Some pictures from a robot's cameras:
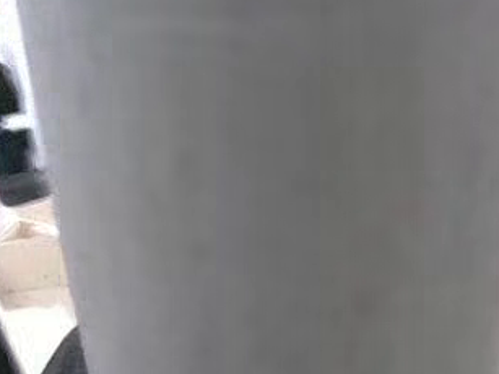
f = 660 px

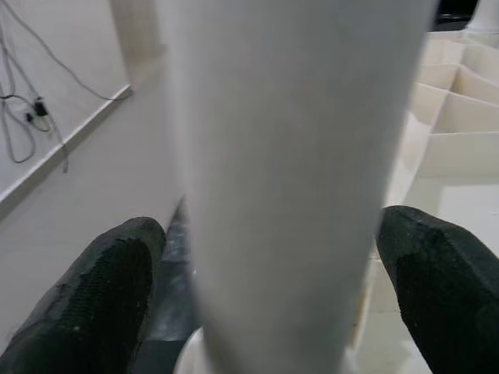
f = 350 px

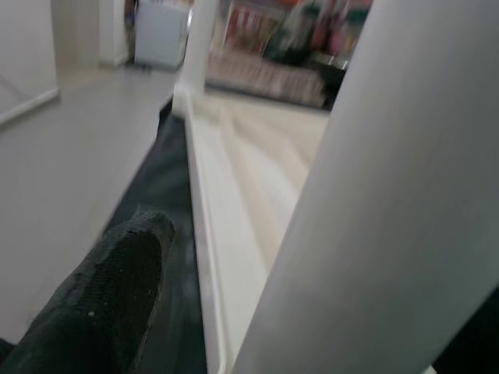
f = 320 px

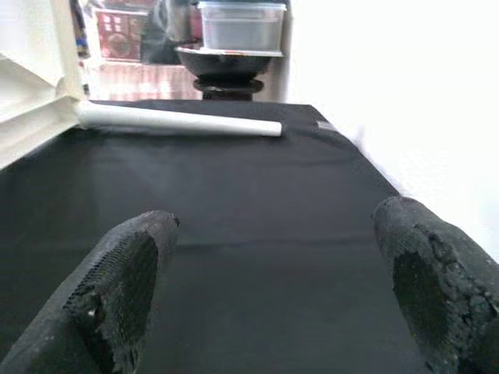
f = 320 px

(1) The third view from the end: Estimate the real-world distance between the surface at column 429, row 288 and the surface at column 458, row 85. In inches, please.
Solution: 14.3 inches
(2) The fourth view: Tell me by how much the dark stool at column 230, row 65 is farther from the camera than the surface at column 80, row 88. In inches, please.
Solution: 20.6 inches
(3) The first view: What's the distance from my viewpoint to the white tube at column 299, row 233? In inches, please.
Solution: 2.0 inches
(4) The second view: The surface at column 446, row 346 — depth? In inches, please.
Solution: 2.5 inches
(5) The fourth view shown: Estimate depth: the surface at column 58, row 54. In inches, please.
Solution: 19.3 inches
